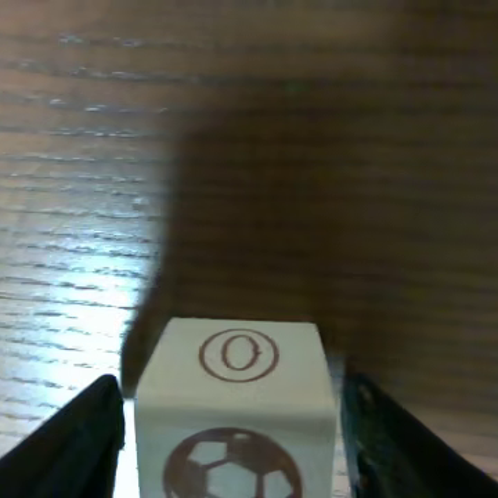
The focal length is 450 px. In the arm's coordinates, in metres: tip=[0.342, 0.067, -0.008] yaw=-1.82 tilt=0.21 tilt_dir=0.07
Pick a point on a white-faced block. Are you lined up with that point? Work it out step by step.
White-faced block: at (230, 407)
Going straight down, the gripper lands at: (221, 411)
Gap right in the picture ≈ 0.003 m
Gap up in the picture ≈ 0.016 m
Picture right, in the arm's axes = (cos(yaw), sin(yaw)) = (cos(-1.82), sin(-1.82)) = (-0.247, -0.969)
Picture up, in the arm's axes = (-sin(yaw), cos(yaw)) = (0.969, -0.247)
Move = gap right * picture right + gap up * picture up = 0.003 * (-0.247, -0.969) + 0.016 * (0.969, -0.247) = (0.015, -0.007) m
Goal = tip + move = (0.342, 0.067) + (0.015, -0.007) = (0.357, 0.060) m
Length of the move = sqrt(0.015^2 + (-0.007)^2) = 0.017 m
Lined up (within 0.02 m)? 0.017 < 0.02, so yes
